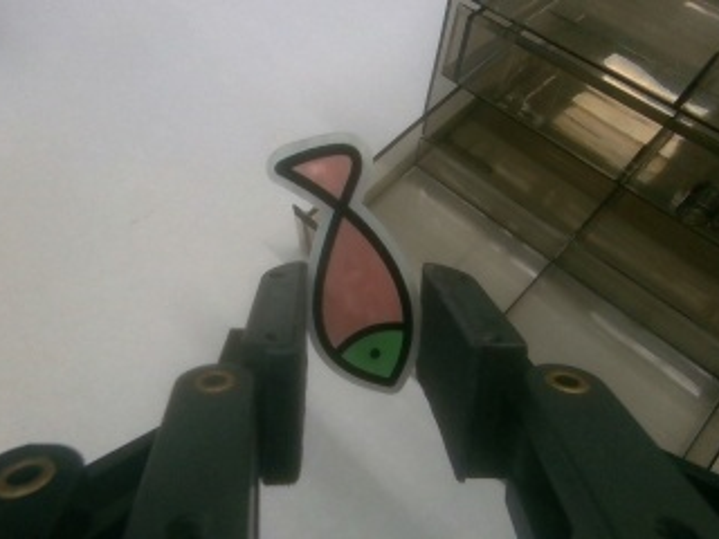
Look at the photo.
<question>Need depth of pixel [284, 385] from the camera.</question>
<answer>7.1 centimeters from the camera.</answer>
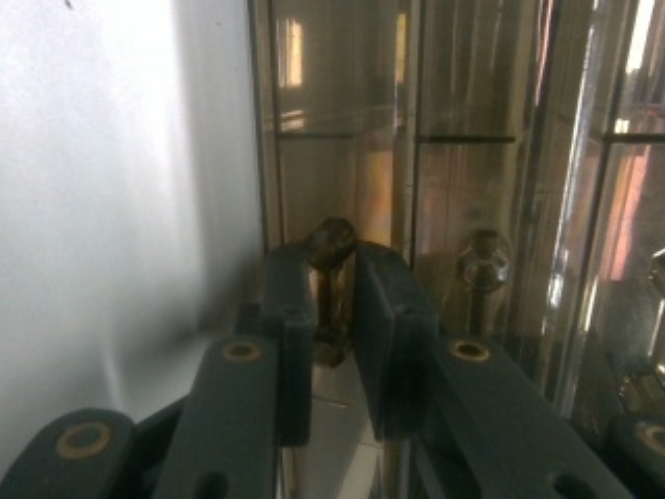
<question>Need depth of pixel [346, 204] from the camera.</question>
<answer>9.3 centimeters from the camera.</answer>
